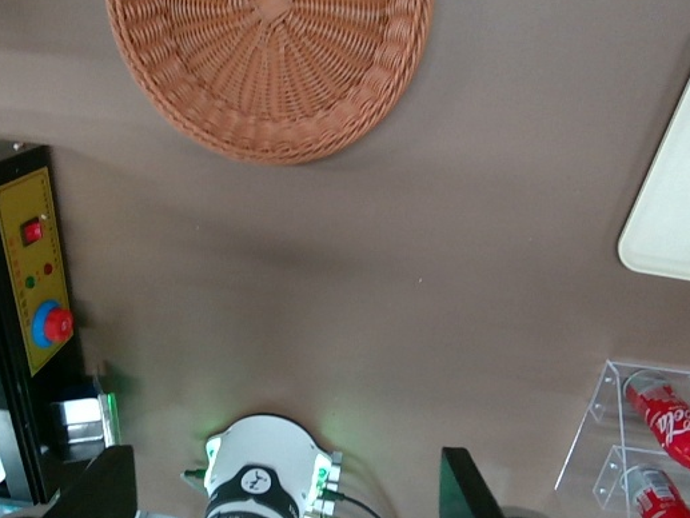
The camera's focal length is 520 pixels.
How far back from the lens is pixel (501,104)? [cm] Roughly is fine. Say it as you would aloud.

Fifty-four centimetres.

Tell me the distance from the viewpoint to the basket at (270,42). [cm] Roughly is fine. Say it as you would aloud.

Fifty-two centimetres.

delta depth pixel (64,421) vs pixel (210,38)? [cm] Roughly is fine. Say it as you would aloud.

Fifteen centimetres.

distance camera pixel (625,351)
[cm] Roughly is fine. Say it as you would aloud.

Sixty-five centimetres.

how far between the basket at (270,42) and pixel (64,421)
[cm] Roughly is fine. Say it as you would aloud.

Fifty-five centimetres.

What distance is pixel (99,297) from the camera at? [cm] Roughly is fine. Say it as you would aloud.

Sixty-seven centimetres.

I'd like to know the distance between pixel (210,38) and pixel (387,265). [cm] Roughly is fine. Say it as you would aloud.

Thirty-one centimetres.

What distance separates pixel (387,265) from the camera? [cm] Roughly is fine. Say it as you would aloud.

Sixty-two centimetres.

